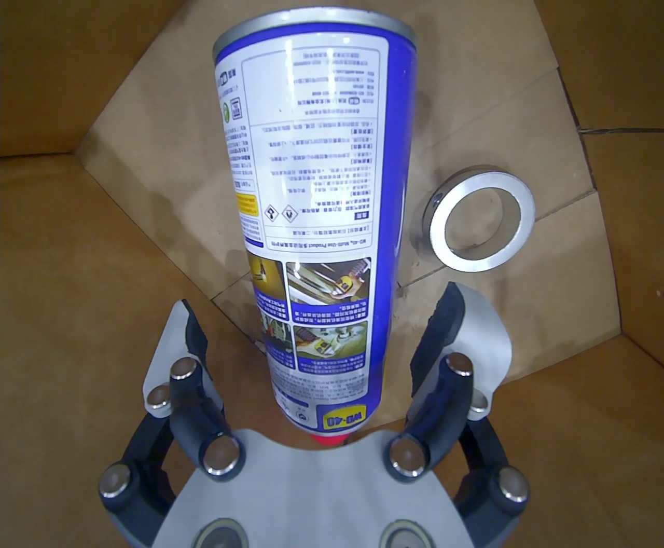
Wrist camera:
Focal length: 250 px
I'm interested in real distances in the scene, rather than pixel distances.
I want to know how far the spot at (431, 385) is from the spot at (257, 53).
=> 10.0cm
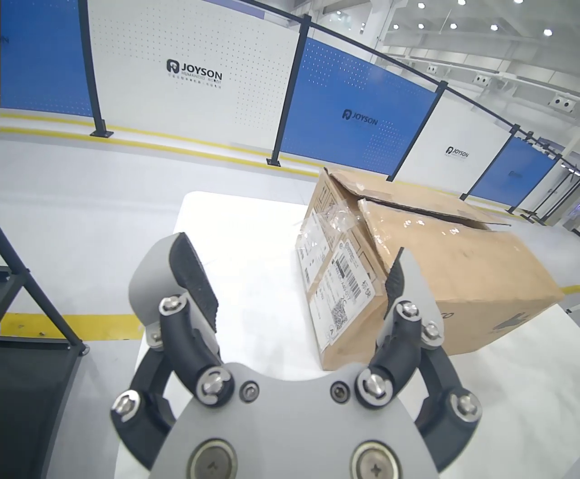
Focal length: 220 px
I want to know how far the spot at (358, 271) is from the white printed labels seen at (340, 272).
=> 3.3cm
